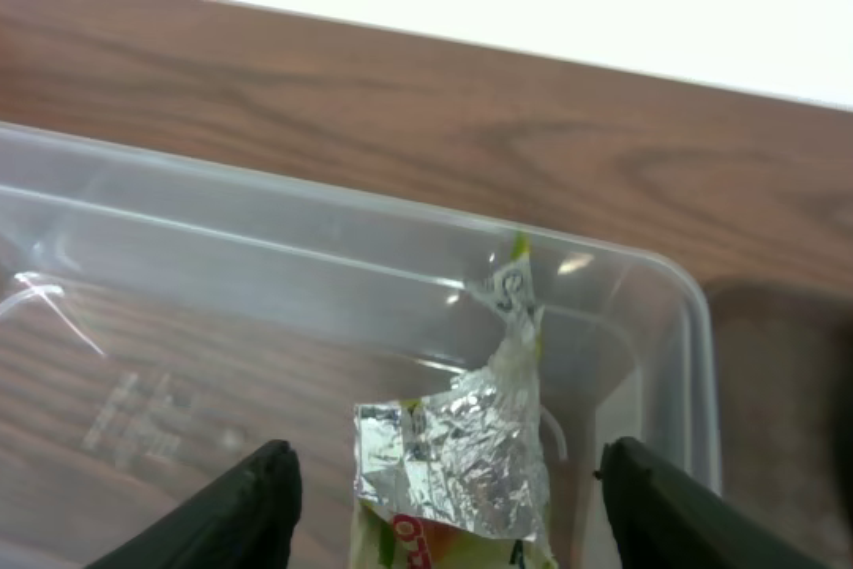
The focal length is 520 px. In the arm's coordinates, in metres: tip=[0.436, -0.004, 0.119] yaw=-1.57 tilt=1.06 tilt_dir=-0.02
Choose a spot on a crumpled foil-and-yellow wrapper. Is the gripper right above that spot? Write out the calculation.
Crumpled foil-and-yellow wrapper: pixel (460, 427)
Where the gripper would land: (434, 518)
Gap right in the picture ~ 0.007 m
Gap up in the picture ~ 0.024 m
Picture right, in the arm's axes = (cos(yaw), sin(yaw)) = (cos(-1.57), sin(-1.57)) = (0.001, -1.000)
Picture up, in the arm's axes = (-sin(yaw), cos(yaw)) = (1.000, 0.001)
Move = gap right * picture right + gap up * picture up = 0.007 * (0.001, -1.000) + 0.024 * (1.000, 0.001) = (0.024, -0.007) m
Goal = tip + move = (0.436, -0.004) + (0.024, -0.007) = (0.460, -0.011) m
Distance to move = sqrt(0.024**2 + (-0.007)**2) = 0.025 m
Lined up (within 0.02 m)? 0.025 >= 0.02, so no
